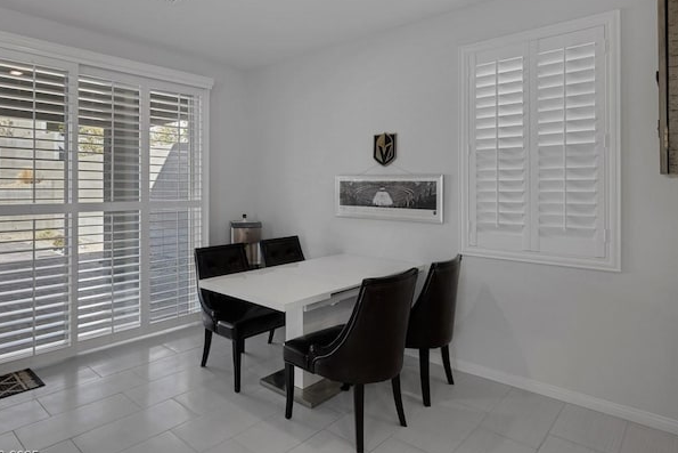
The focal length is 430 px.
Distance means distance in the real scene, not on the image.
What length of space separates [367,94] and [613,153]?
2001mm

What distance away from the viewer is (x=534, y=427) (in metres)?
2.52

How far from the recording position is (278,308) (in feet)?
7.68

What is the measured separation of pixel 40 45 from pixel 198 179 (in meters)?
1.68

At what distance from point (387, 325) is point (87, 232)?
279 cm

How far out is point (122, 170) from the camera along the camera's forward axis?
151 inches

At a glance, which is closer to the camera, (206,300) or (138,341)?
(206,300)

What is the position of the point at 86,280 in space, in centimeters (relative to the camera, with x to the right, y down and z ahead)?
(-215, 45, 362)

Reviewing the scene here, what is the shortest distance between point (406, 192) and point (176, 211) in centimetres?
229

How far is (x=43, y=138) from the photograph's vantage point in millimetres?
3314

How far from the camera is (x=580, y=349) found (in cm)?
276

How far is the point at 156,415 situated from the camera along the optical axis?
104 inches

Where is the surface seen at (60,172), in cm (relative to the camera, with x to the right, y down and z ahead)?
(-224, -43, 343)

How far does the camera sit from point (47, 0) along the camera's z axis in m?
3.06

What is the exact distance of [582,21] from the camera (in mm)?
2656

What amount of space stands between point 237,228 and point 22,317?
76.0 inches

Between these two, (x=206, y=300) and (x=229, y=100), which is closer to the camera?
(x=206, y=300)

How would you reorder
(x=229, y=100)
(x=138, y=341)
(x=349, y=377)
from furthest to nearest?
(x=229, y=100) > (x=138, y=341) > (x=349, y=377)

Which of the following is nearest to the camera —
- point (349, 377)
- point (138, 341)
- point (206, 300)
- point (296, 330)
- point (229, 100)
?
point (349, 377)

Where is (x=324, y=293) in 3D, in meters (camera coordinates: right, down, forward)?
(-0.09, 0.40, 2.55)

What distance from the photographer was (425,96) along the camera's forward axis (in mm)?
3403

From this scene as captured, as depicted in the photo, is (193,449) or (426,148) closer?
(193,449)

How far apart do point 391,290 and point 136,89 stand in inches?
123
